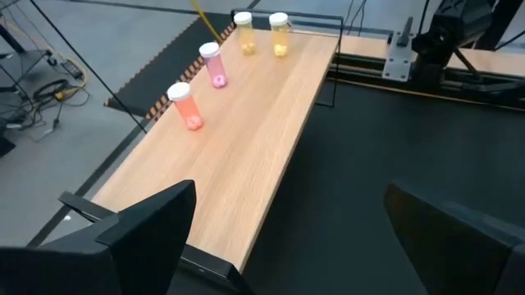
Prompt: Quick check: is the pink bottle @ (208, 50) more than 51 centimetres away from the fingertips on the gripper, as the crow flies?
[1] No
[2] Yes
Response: [1]

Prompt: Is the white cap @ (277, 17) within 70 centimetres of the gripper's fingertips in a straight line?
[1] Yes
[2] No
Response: [1]

